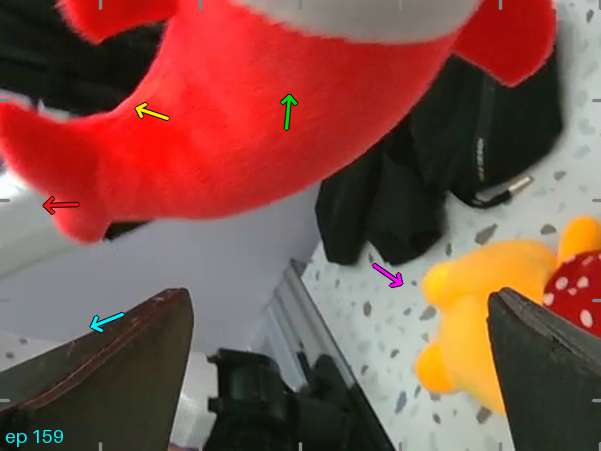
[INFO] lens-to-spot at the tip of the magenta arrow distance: 58.1 cm
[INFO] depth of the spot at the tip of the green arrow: 13.3 cm
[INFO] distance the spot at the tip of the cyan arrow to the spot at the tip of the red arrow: 46.4 cm
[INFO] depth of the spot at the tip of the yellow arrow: 15.7 cm
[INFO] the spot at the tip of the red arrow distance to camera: 33.9 cm
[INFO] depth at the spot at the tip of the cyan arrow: 76.5 cm
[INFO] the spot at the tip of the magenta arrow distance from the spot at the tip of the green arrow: 46.7 cm
